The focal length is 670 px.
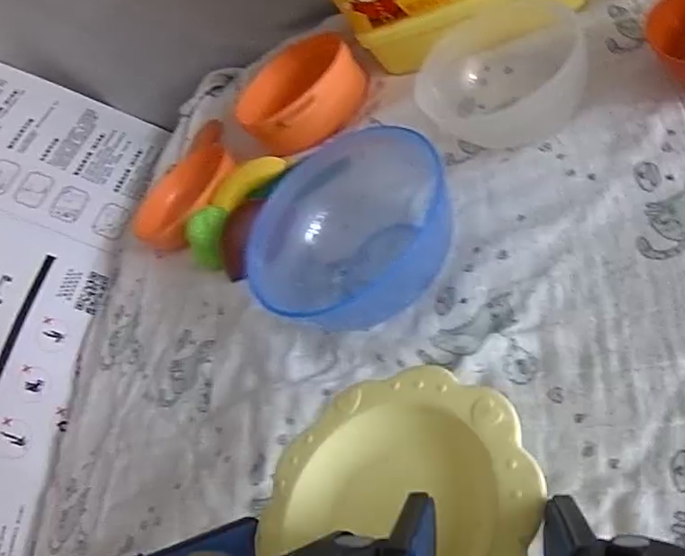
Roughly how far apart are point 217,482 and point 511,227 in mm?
188

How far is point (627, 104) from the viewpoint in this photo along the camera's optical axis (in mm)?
296

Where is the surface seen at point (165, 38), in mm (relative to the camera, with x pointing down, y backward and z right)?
(-242, -635, -187)

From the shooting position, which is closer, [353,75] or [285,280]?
[285,280]

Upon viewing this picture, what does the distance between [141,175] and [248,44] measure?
0.176m

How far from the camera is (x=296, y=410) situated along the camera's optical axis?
311 millimetres

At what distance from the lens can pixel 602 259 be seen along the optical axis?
258 millimetres

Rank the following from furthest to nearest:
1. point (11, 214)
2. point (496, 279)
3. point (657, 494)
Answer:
point (11, 214) → point (496, 279) → point (657, 494)

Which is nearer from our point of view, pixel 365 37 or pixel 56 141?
pixel 365 37

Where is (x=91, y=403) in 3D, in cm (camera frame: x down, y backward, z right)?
(8.4, -45.5, -18.4)

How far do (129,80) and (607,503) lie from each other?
657 mm

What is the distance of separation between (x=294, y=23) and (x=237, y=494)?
1.445ft

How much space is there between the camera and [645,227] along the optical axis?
0.255 meters

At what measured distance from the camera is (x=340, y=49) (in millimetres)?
445

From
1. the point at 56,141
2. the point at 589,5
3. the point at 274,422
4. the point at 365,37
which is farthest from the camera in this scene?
the point at 56,141

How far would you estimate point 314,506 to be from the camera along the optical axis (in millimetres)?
181

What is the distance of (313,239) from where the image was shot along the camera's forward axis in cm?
34.1

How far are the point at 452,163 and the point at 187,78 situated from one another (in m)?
0.416

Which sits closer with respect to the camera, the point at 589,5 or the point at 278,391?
the point at 278,391

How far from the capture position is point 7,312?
1.771 feet

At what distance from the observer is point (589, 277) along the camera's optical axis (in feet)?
0.844

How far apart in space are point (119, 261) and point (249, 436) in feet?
0.926

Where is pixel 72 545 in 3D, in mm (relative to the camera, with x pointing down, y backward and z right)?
(161, -380, -180)
